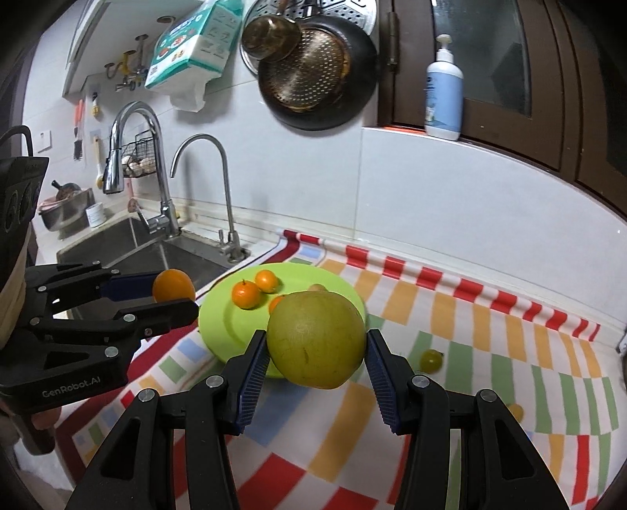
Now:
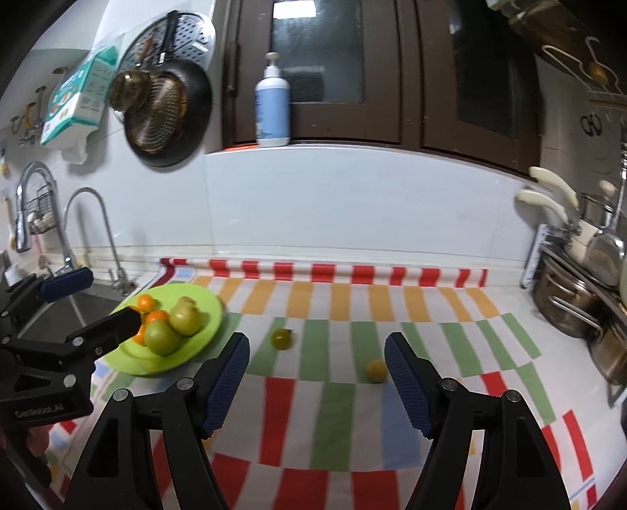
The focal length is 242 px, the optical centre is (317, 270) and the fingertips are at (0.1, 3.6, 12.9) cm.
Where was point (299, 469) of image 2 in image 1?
out of view
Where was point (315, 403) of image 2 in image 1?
[456, 443]
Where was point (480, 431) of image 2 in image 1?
out of view
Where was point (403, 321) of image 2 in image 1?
[532, 363]
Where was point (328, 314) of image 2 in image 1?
[471, 340]
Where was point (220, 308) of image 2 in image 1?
[362, 307]
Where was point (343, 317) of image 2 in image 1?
[484, 346]
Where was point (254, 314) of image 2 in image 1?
[397, 322]
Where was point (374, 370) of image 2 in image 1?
[516, 415]
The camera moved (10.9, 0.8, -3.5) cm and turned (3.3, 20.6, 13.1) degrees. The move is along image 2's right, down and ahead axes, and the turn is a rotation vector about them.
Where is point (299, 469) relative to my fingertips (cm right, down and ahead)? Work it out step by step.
In image 1: out of view, so can't triangulate
Depth: about 16.5 cm
Right of the camera: about -1.6 cm
Down from the camera: about 18.1 cm
From the fingertips = (right, down, depth) - fingertips = (-1.6, 18.1, 16.5) - (0.1, 3.6, 12.9) = (-1.7, 14.5, 3.6) cm
Between the fingers? no
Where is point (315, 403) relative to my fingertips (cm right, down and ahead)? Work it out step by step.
In image 1: (456, 443)
Lens distortion: too large to triangulate
Depth: about 23.3 cm
Right of the camera: about -0.1 cm
Down from the camera: about 14.4 cm
From the fingertips = (right, down, depth) - fingertips = (-0.1, 14.4, 23.3) - (0.1, 3.6, 12.9) = (-0.2, 10.8, 10.4) cm
Between the fingers? no
